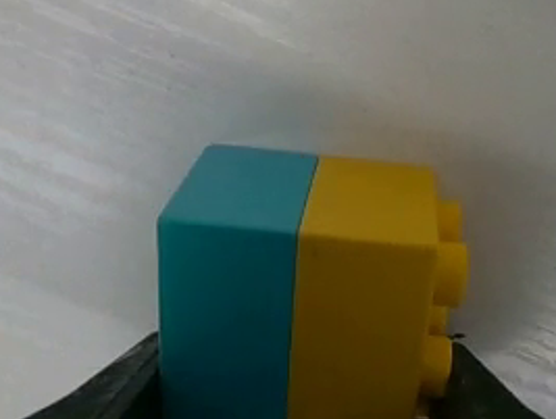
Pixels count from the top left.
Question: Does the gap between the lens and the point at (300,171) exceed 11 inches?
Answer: No.

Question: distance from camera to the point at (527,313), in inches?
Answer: 5.7 inches.

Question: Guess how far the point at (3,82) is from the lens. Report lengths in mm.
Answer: 144 millimetres.

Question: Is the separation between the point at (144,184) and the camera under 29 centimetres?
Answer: Yes.

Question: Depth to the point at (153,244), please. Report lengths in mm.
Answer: 151 millimetres.

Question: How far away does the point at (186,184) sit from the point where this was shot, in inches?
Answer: 4.9 inches.

